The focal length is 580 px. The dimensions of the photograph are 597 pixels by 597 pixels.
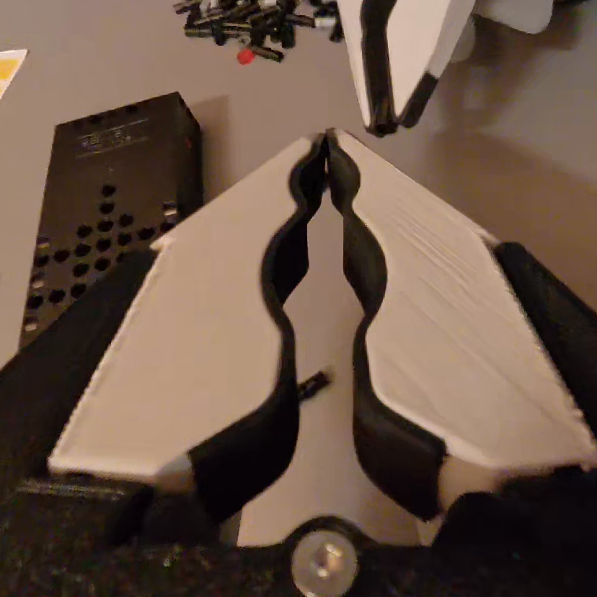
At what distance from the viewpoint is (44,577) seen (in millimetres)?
62

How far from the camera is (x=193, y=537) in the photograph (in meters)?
0.063

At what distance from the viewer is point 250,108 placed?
25.3 cm

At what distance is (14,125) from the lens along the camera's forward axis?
0.290 meters

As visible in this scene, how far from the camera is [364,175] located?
11.1 cm

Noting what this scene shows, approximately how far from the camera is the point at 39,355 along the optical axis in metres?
0.081

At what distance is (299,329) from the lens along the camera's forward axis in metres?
0.204

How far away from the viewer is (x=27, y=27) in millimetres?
327

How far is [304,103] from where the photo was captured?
0.246 metres
